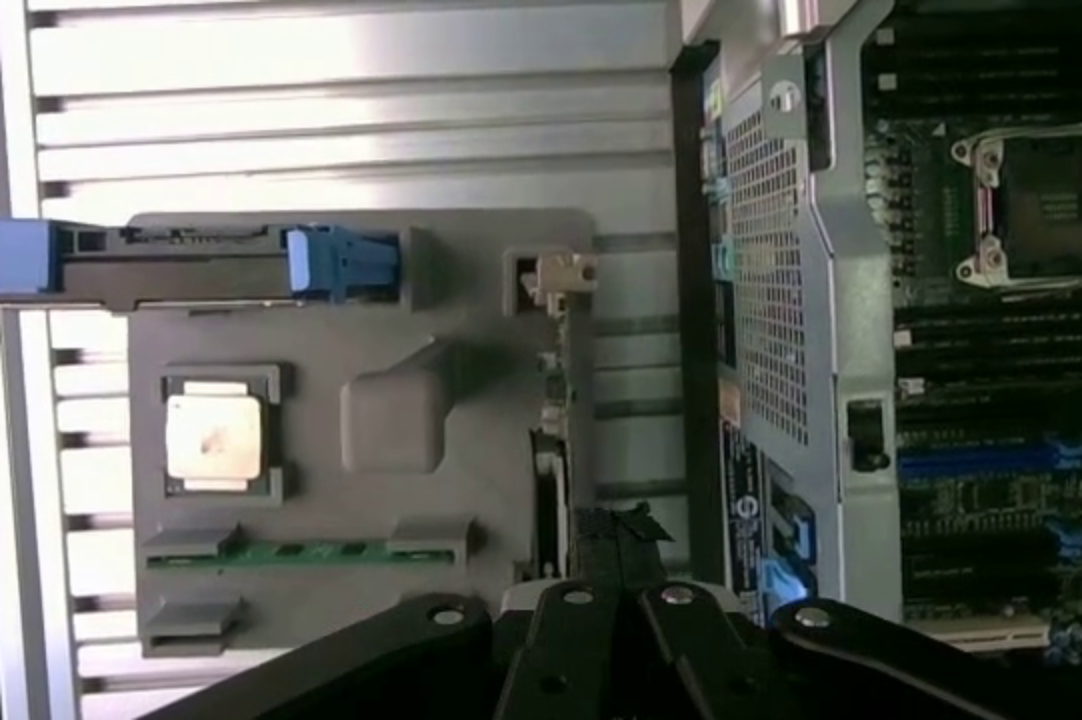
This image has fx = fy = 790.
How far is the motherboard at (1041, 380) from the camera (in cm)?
36.9
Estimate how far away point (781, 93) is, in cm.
22.5
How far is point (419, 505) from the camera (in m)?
0.376
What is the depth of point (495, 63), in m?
0.373
